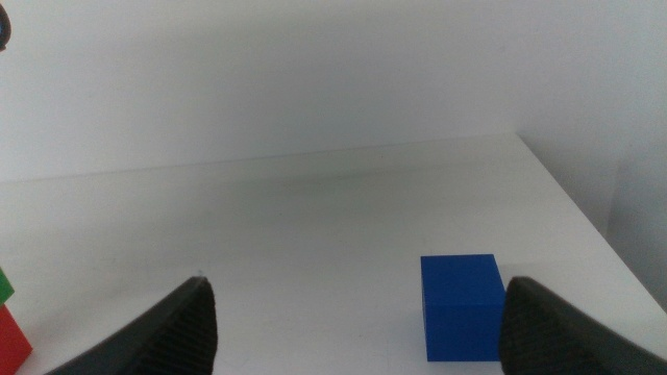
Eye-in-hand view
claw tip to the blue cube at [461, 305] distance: 7.4 inches
